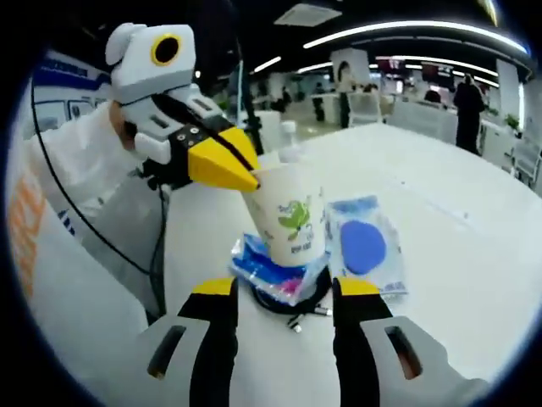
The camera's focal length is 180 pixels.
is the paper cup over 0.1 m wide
No
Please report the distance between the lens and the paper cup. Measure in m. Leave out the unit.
0.130
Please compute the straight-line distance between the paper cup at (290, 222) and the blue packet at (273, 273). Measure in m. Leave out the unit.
0.138
